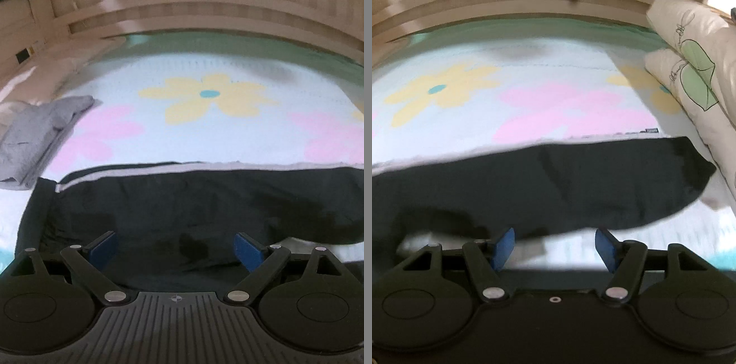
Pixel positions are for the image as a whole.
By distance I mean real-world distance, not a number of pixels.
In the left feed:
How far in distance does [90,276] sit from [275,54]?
0.860 m

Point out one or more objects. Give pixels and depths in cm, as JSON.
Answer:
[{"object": "flowered bed sheet", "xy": [206, 83], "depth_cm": 48.3}, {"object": "folded grey garment", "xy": [36, 139], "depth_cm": 34.6}, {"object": "wooden headboard", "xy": [206, 25], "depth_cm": 71.5}]

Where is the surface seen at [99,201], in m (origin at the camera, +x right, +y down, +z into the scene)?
(-0.116, 0.027, 0.275)

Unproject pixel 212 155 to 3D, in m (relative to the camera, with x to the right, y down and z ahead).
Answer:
(0.050, -0.043, 0.332)

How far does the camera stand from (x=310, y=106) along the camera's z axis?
415 millimetres

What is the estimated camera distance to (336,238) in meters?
0.210

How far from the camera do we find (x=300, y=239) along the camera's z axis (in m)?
0.218

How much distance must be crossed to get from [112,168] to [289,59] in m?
0.728

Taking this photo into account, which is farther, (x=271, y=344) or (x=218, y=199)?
(x=218, y=199)

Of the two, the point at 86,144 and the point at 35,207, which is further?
the point at 86,144

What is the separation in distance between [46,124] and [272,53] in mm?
784

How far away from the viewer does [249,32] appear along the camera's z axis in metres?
0.710

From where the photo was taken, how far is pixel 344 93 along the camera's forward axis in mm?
468

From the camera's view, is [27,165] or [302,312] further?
[27,165]

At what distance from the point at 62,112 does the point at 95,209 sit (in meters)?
0.286

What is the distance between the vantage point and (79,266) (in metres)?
0.075

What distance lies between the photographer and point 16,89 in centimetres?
47.0

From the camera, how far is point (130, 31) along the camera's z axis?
2.465ft
